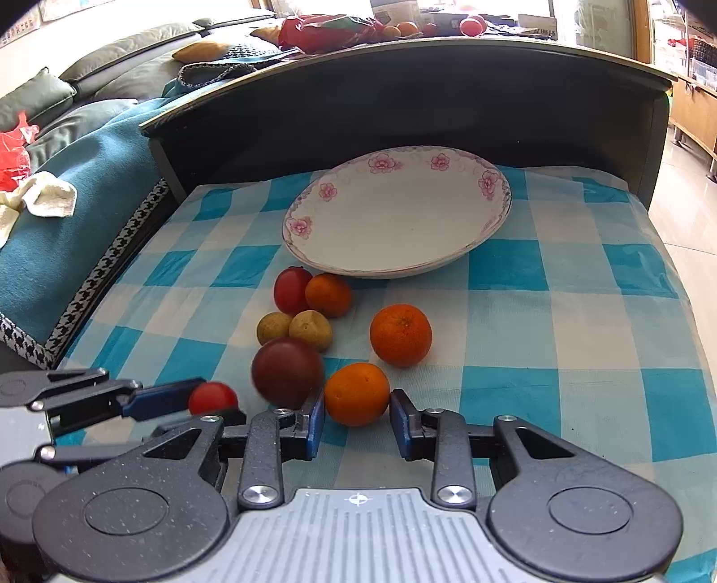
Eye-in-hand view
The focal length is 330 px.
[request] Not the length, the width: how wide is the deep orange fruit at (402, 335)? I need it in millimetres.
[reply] 34 millimetres
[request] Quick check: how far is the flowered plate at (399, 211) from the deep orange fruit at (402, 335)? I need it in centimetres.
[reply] 14.4 centimetres
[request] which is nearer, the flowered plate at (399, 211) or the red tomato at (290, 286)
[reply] the red tomato
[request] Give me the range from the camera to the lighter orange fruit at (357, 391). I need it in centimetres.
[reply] 13.3 centimetres
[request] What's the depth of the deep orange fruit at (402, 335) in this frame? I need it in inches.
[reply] 6.8 inches
